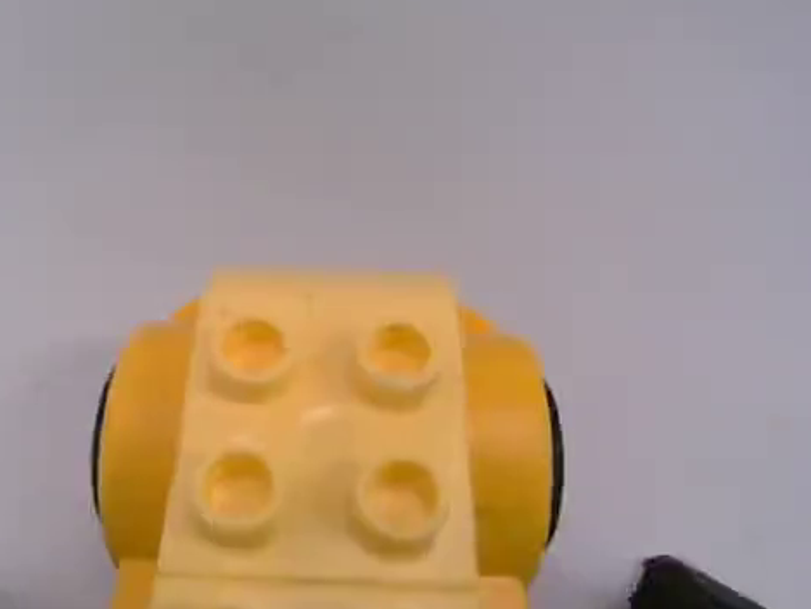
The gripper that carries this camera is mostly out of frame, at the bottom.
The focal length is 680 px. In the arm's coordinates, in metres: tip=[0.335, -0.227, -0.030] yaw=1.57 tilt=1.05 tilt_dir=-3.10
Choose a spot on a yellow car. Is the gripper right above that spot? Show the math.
Yellow car: at (324, 504)
Where the gripper would land: (313, 599)
Error right in the image ~ 0.004 m
Error up in the image ~ 0.002 m
Image right, in the arm's axes = (cos(yaw), sin(yaw)) = (cos(1.57), sin(1.57)) = (0.001, 1.000)
Image up, in the arm's axes = (-sin(yaw), cos(yaw)) = (-1.000, 0.001)
Move = error right * image right + error up * image up = 0.004 * (0.001, 1.000) + 0.002 * (-1.000, 0.001) = (-0.002, 0.004) m
New position = tip + move = (0.335, -0.227) + (-0.002, 0.004) = (0.333, -0.223) m
Length of the move = sqrt((-0.002)**2 + 0.004**2) = 0.004 m
Lined up (within 0.02 m)? 0.004 < 0.02, so yes
